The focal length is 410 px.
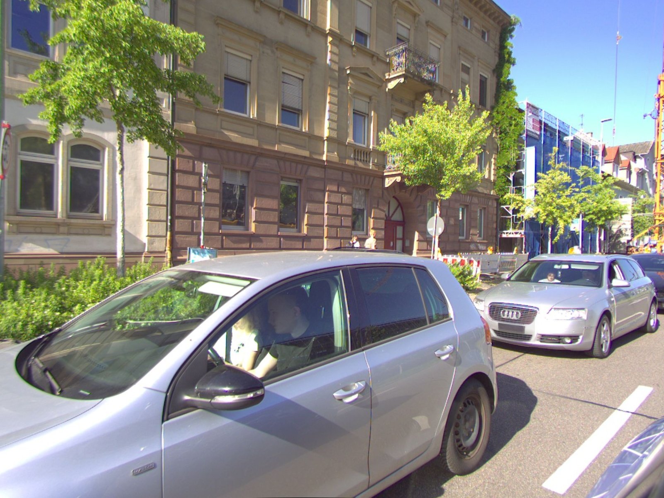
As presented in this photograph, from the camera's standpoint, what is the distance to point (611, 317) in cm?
639

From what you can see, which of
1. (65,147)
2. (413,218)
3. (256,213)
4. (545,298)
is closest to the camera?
(545,298)

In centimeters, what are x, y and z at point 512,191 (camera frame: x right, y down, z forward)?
(943, -293, 2222)

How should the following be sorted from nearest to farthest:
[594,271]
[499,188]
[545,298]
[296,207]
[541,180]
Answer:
[545,298]
[594,271]
[296,207]
[541,180]
[499,188]

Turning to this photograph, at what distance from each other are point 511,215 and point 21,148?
25.6 metres

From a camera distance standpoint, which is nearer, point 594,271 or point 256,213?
point 594,271

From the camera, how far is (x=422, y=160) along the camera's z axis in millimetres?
13250

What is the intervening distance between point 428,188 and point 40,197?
15.4 metres

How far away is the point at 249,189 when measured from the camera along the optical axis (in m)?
13.5

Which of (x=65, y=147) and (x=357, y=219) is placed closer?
(x=65, y=147)

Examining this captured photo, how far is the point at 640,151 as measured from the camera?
55.0 meters

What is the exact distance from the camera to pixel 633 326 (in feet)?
23.2

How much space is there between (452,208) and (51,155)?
713 inches

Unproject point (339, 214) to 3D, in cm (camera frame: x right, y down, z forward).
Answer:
(27, -131, 1624)

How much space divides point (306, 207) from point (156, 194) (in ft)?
18.2

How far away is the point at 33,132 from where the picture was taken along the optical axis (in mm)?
9406

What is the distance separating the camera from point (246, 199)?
1357 centimetres

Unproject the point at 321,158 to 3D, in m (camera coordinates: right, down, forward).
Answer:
(-0.41, -3.25, 15.30)

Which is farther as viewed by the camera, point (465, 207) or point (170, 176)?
point (465, 207)

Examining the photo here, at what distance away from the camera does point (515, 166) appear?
25.6 meters

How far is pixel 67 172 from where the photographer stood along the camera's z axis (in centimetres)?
995

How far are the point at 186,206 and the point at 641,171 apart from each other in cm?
5992

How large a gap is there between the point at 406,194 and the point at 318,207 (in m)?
5.82
